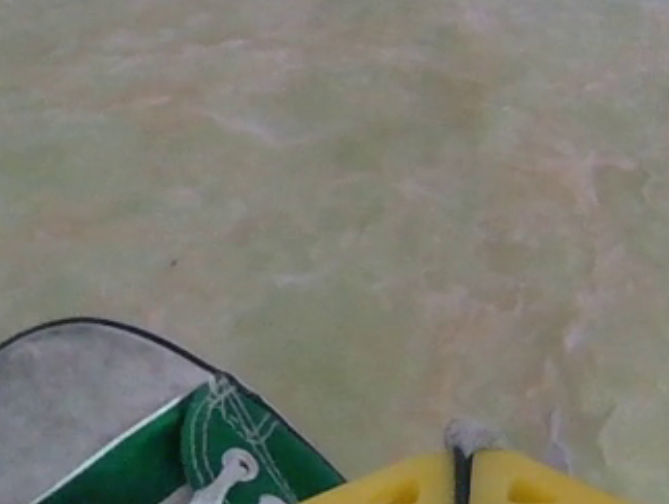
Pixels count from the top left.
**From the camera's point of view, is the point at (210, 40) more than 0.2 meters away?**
yes

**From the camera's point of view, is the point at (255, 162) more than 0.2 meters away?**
yes

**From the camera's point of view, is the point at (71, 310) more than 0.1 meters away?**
yes

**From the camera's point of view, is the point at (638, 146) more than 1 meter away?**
no

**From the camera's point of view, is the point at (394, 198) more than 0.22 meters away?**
yes

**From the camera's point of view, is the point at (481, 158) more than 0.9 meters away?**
no

